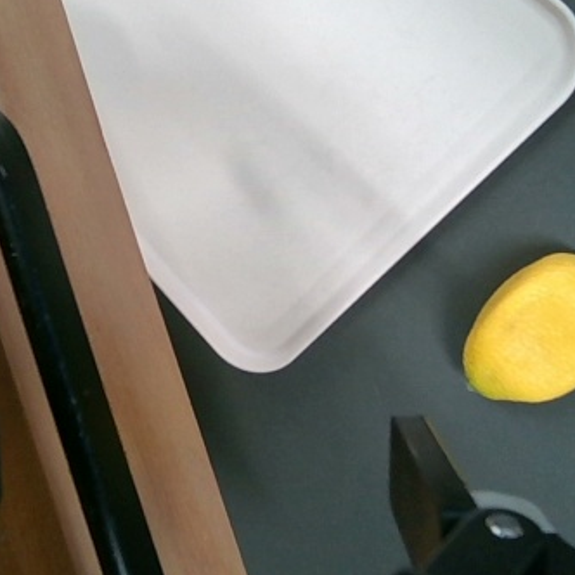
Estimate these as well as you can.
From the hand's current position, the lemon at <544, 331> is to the right.
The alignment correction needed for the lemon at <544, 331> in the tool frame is 6.2 in to the right and 1.2 in down.
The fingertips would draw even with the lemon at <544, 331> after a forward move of 6.1 in.
